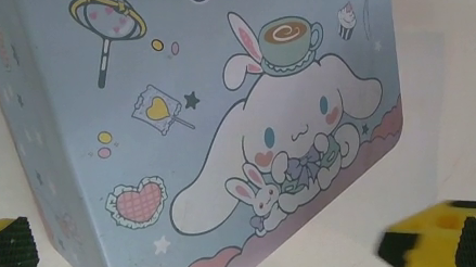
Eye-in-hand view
- How far forward, along the gripper's axis, is the pale blue tin box at <195, 76> from the tips of the jaws?
- 5.5 cm
- Relative to my gripper, is the pale blue tin box at <195, 76> on the left or the right?
- left
